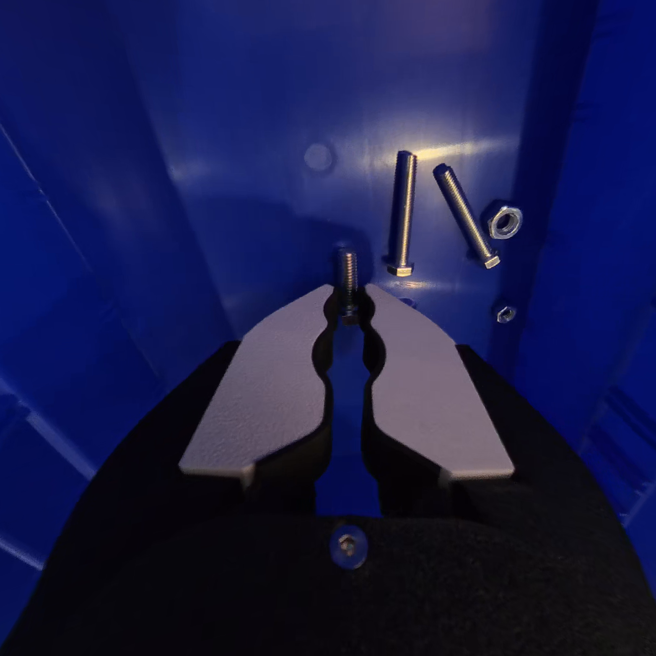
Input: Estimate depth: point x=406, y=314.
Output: ~0.107 m.
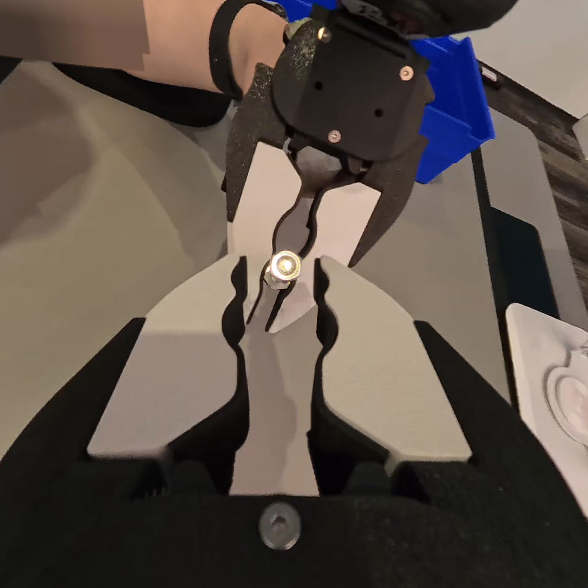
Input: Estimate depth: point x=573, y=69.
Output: ~2.547 m.
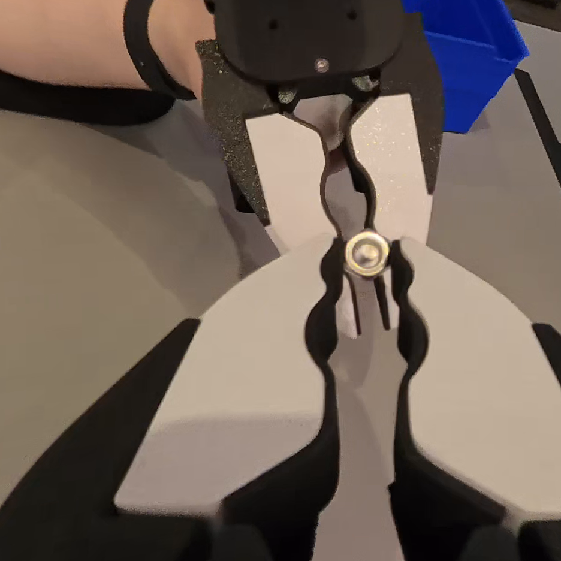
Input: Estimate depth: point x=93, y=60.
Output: ~0.336 m.
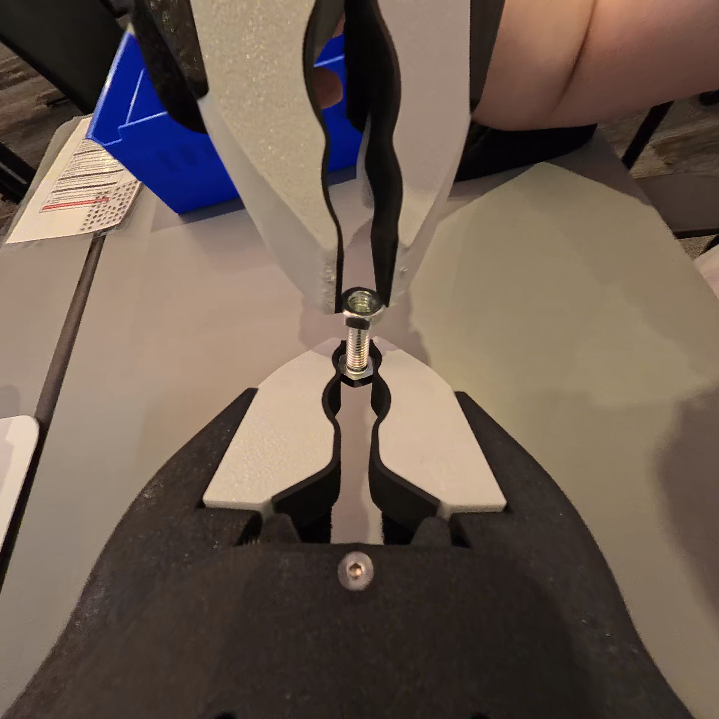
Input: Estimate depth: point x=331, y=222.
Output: ~0.076 m.
